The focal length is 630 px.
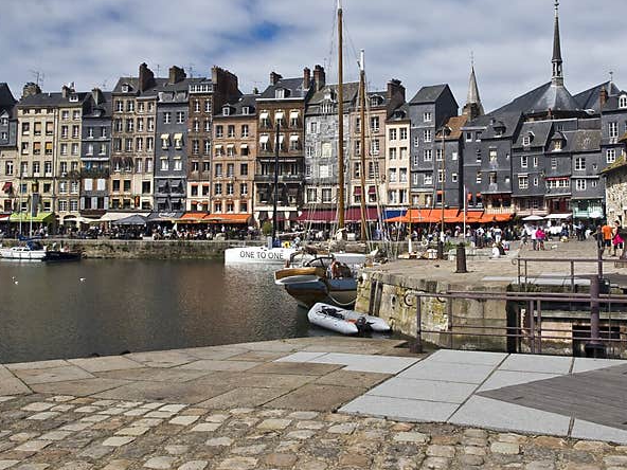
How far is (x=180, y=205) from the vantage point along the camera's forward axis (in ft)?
253

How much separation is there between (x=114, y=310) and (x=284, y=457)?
83.2 feet

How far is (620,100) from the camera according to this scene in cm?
5844

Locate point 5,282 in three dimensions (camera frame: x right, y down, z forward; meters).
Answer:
(-20.18, 3.08, 43.12)

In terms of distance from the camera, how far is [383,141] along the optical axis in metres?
70.7

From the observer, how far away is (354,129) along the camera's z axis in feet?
234

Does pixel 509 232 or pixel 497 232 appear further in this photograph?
pixel 509 232

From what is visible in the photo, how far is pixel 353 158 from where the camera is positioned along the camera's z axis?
71351mm

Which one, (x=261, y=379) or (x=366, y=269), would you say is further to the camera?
(x=366, y=269)

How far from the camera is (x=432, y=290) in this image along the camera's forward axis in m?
16.3

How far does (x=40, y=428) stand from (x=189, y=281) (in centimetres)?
3695

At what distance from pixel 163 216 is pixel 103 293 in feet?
132

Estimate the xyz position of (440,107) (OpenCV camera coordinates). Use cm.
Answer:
(1404, -1415, 6898)

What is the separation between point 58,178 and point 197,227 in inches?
817

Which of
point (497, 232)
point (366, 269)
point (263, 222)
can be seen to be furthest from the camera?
point (263, 222)

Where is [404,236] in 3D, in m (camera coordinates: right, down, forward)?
(9.20, 0.16, 63.53)

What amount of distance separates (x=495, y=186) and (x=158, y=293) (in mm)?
40825

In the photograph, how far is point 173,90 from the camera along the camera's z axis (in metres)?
78.7

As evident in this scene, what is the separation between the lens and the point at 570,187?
2357 inches

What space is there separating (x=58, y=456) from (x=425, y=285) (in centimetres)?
1274

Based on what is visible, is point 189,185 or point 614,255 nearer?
point 614,255

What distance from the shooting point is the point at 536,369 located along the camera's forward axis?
804cm

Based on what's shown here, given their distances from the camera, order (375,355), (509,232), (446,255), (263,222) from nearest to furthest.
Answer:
(375,355), (446,255), (509,232), (263,222)
